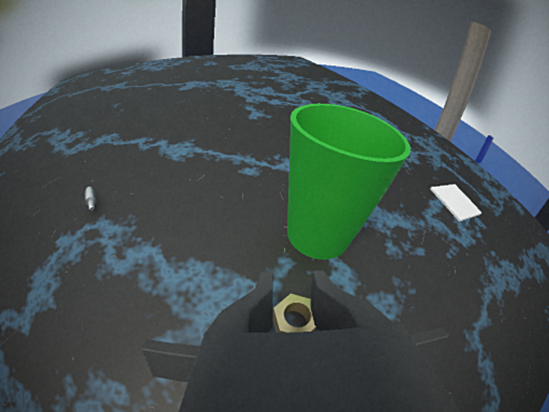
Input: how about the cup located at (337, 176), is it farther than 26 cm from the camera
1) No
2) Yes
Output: 1
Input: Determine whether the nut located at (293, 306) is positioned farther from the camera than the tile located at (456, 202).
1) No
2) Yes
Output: 1
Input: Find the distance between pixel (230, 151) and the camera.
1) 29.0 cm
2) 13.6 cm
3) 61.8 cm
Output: 1
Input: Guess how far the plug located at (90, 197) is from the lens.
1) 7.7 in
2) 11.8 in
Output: 1
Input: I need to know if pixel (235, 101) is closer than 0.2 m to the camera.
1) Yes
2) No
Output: 2
